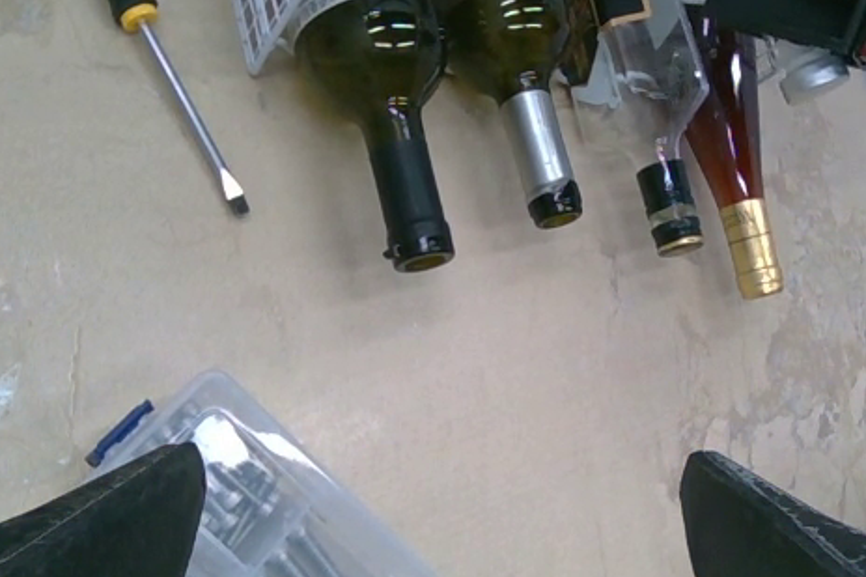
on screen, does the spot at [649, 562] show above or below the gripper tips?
The spot at [649, 562] appears below the gripper tips in the image.
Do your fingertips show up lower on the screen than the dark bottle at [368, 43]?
Yes.
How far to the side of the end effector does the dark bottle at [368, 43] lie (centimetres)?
4.4 centimeters left to line up with the dark bottle at [368, 43].
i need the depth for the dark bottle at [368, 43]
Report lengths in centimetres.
That's 36.7 centimeters.
